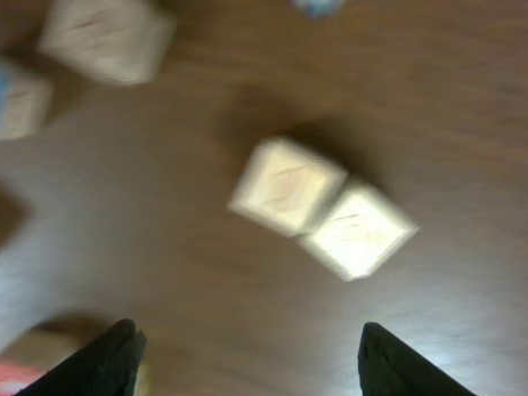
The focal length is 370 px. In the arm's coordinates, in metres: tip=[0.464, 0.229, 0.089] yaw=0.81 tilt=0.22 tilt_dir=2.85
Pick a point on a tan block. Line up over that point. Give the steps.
Tan block: pixel (291, 180)
Going straight down, the gripper lands at: (266, 229)
Offset right in the picture ~ 0.011 m
Offset up in the picture ~ 0.030 m
Picture right, in the arm's axes = (cos(yaw), sin(yaw)) = (cos(0.81), sin(0.81)) = (0.689, 0.724)
Picture up, in the arm's axes = (-sin(yaw), cos(yaw)) = (-0.724, 0.689)
Move = offset right * picture right + offset up * picture up = 0.011 * (0.689, 0.724) + 0.030 * (-0.724, 0.689) = (-0.014, 0.029) m
Goal = tip + move = (0.464, 0.229) + (-0.014, 0.029) = (0.450, 0.258) m
Length of the move = sqrt((-0.014)**2 + 0.029**2) = 0.032 m
Lined up before moving (within 0.02 m)? 0.032 >= 0.02, so no
